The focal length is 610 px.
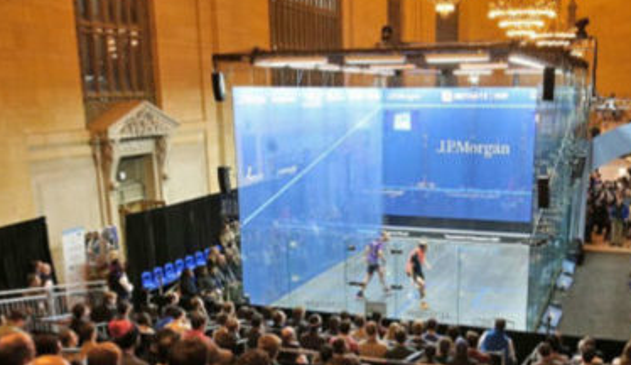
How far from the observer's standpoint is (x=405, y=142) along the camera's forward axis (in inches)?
387

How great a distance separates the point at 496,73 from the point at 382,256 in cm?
350

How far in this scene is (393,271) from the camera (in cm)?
1015

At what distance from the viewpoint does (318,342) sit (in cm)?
668

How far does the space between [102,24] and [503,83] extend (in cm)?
706

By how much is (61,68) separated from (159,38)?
224 centimetres

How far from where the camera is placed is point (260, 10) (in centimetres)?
1481

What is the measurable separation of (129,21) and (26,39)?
230 cm

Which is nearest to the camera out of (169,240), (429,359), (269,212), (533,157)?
(429,359)

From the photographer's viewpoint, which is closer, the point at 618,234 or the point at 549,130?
the point at 549,130

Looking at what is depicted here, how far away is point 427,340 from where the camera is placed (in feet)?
22.9

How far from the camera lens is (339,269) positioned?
10.5 metres

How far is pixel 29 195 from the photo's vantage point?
32.9 ft

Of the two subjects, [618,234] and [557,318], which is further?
[618,234]

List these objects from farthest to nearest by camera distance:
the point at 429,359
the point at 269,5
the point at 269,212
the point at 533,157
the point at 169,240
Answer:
1. the point at 269,5
2. the point at 169,240
3. the point at 269,212
4. the point at 533,157
5. the point at 429,359

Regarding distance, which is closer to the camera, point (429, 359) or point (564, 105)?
point (429, 359)

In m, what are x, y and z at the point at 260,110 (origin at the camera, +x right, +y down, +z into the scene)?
(-0.79, -1.08, 9.53)

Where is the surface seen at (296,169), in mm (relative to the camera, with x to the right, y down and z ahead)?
(-271, -190, 10055)

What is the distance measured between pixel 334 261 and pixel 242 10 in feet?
22.0

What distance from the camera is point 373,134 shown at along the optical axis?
33.1 ft

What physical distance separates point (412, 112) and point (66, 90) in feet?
18.6

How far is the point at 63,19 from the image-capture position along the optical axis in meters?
10.5

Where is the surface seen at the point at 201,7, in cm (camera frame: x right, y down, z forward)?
(-227, -358, 1319)
